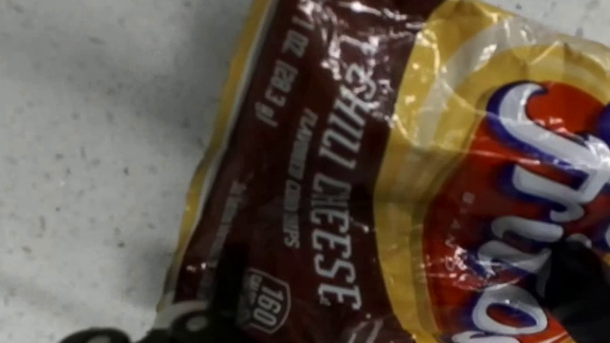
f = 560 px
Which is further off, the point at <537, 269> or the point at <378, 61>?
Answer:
the point at <537, 269>
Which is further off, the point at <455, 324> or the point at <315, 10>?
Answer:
the point at <455, 324>
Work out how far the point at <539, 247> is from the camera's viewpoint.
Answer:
152 millimeters
